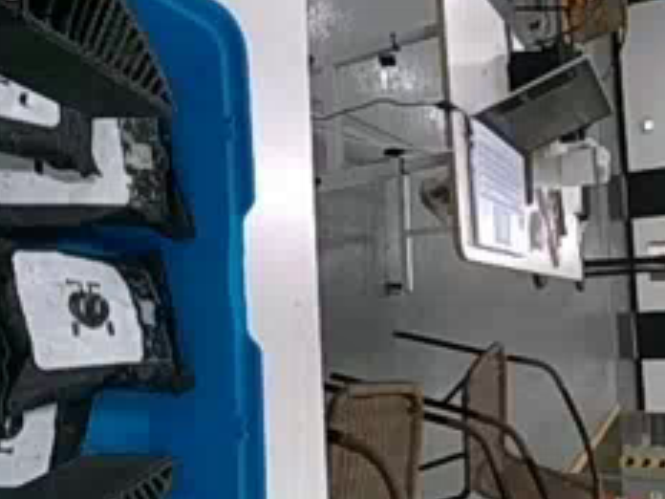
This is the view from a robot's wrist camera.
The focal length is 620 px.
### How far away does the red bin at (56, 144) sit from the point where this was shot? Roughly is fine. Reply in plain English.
There isn't a red bin in this view.

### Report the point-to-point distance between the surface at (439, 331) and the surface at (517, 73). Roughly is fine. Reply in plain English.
I get 59 in.

